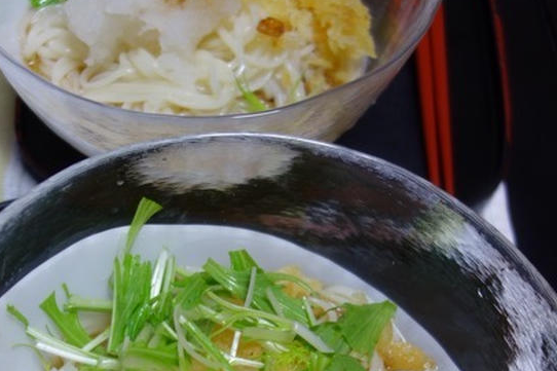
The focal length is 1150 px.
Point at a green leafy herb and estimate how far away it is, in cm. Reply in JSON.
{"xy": [205, 325], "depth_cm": 33.6}
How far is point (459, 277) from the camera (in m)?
0.346
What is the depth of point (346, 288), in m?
0.361
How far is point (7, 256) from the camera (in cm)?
33.0
